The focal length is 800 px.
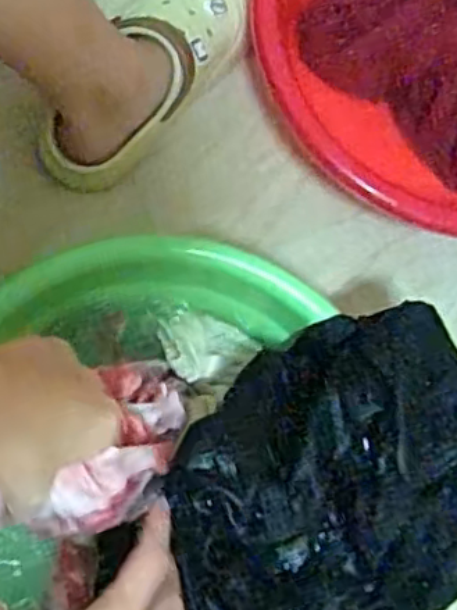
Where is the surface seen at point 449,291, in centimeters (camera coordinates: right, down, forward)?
(19.6, -1.5, 74.4)

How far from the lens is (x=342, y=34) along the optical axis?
71.7 cm

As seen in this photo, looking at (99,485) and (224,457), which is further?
(224,457)

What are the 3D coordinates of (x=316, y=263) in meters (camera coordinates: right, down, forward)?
(0.078, -0.039, 0.737)

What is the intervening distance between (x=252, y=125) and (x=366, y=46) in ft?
0.413

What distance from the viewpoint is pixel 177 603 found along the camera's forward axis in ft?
1.489

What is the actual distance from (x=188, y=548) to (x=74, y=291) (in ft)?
0.647

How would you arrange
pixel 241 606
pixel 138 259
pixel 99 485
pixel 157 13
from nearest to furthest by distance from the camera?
pixel 99 485, pixel 241 606, pixel 138 259, pixel 157 13

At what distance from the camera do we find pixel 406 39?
72.6 cm

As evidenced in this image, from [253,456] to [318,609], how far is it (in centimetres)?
10.4

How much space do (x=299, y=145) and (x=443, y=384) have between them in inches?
10.67

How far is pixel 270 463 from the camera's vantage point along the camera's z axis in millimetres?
538

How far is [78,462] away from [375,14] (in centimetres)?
49.9

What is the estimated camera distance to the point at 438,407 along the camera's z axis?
564 mm

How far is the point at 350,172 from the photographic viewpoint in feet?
2.421

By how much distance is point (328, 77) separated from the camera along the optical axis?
726mm

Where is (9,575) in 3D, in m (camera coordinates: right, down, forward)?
(-0.159, 0.194, 0.590)

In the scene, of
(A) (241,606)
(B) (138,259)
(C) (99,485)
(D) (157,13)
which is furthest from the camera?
(D) (157,13)

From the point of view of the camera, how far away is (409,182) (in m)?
0.741

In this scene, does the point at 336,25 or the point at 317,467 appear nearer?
the point at 317,467

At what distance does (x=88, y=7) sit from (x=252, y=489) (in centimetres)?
38.3

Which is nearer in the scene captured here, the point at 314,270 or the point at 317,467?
the point at 317,467

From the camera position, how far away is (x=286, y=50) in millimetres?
712
